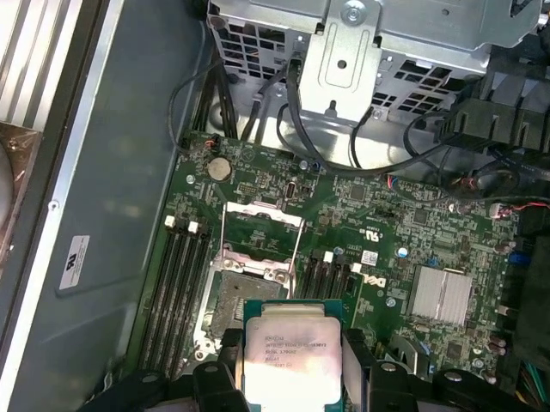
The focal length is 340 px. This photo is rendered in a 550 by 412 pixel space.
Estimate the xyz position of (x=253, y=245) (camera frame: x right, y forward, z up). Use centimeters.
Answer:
(-1.7, 29.7, -3.1)

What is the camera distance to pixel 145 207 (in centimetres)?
26.6

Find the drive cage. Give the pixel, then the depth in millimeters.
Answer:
[378,44], 229 millimeters

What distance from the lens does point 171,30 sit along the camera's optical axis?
231 millimetres

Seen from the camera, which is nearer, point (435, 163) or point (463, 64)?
point (463, 64)

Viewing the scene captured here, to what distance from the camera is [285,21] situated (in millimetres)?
229

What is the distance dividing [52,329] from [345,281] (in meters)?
0.21

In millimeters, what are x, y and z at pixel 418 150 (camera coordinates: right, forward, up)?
(135, 316, 55)

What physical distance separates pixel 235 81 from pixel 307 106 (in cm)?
12.7

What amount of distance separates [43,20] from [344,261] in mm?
382

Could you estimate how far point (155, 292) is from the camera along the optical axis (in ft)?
0.96

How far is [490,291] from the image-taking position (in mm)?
290

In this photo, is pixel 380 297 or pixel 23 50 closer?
pixel 380 297

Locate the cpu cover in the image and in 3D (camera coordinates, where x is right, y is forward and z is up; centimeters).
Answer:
(287, 217), at (1.3, 29.6, -0.7)

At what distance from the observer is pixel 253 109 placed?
1.053ft

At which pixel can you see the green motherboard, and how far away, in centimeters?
[378, 233], 29.6 centimeters

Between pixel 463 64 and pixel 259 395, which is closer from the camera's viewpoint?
pixel 259 395

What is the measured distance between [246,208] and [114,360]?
170 mm

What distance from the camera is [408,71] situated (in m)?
0.24

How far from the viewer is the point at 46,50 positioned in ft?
1.12
